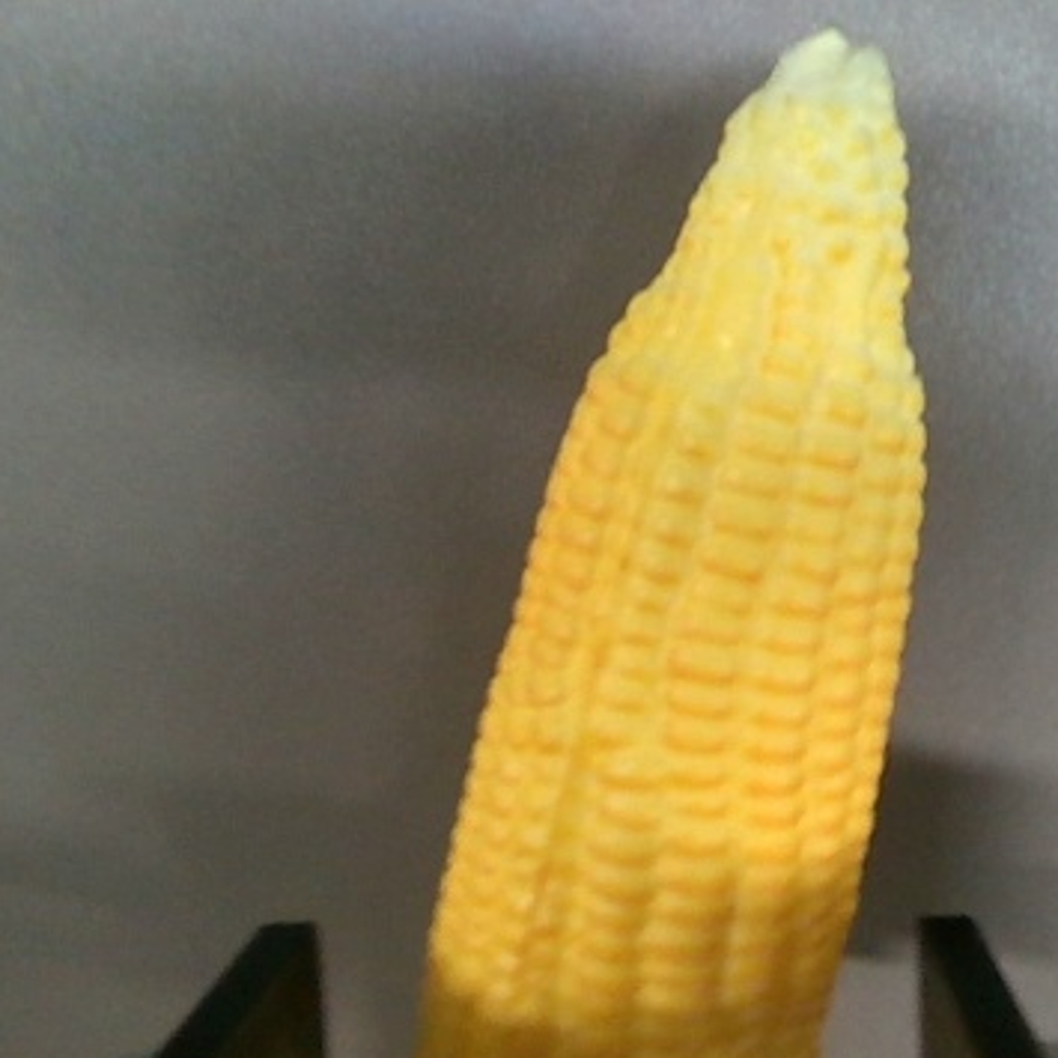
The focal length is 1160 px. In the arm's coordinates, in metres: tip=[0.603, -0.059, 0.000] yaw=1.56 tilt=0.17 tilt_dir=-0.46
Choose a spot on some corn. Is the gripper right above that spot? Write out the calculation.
Corn: at (648, 889)
Spot straight below the gripper: (622, 949)
Error right in the picture: about 0.009 m
Error up in the picture: about 0.035 m
Picture right, in the arm's axes = (cos(yaw), sin(yaw)) = (cos(1.56), sin(1.56)) = (0.011, 1.000)
Picture up, in the arm's axes = (-sin(yaw), cos(yaw)) = (-1.000, 0.011)
Move = error right * picture right + error up * picture up = 0.009 * (0.011, 1.000) + 0.035 * (-1.000, 0.011) = (-0.035, 0.009) m
Goal = tip + move = (0.603, -0.059) + (-0.035, 0.009) = (0.568, -0.050) m
Distance to move = sqrt((-0.035)^2 + 0.009^2) = 0.036 m
Lined up (within 0.02 m)? 0.036 >= 0.02, so no
